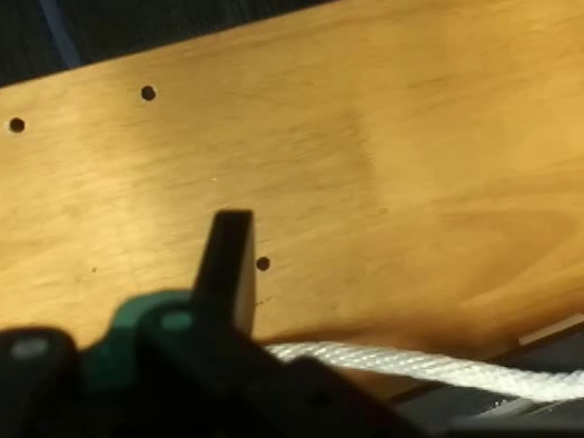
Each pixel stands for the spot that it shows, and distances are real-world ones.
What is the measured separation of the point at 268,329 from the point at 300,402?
456mm

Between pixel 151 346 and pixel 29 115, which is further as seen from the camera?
pixel 29 115

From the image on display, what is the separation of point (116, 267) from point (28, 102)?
115 mm

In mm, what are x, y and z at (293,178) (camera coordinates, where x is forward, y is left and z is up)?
(526, -1, 26)

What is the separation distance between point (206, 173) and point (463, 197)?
17.2cm

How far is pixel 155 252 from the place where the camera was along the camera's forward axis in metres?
0.524

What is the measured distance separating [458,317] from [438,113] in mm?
142

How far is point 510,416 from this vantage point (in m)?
0.528

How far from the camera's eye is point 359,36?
512mm

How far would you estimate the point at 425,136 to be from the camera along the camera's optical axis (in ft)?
1.744

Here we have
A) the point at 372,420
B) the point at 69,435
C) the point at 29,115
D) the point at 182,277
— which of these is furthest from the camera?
the point at 182,277

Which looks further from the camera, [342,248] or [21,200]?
[342,248]

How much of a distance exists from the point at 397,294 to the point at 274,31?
7.60 inches

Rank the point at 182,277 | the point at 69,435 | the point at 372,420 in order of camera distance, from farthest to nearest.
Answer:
1. the point at 182,277
2. the point at 69,435
3. the point at 372,420

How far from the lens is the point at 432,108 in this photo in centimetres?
52.8

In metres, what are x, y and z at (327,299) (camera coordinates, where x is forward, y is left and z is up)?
(0.547, -0.024, -0.053)

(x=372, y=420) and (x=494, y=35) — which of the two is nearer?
(x=372, y=420)

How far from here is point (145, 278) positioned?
1.729 ft

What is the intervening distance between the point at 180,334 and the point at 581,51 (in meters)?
0.487

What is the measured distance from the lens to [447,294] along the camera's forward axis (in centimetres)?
55.8

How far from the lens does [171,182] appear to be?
0.516m

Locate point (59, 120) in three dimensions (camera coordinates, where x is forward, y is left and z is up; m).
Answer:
(0.498, 0.140, 0.060)

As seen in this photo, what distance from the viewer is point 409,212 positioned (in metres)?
0.542
